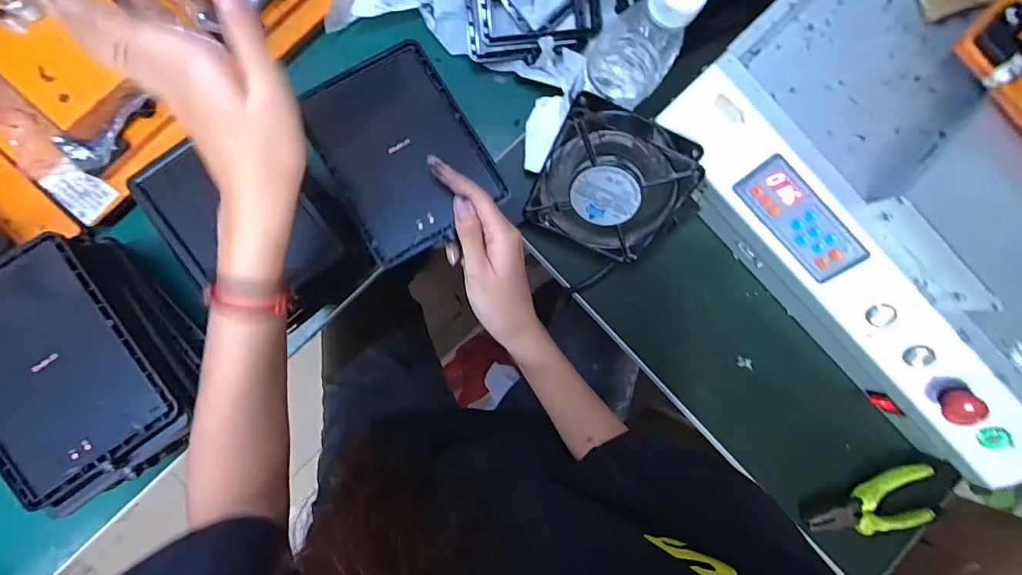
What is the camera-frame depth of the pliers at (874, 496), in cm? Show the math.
Edge pixels: (811, 530), (933, 509)
Actual size parallel to the image plane ≈ 12.6 cm
Size in the image = √((933 − 811)² + (530 − 509)²) = 124 px
Focal length ≈ 460 px
Depth = focal length × actual size ÷ size in the image = 460 × 12.6 ÷ 124 = 46.7 cm
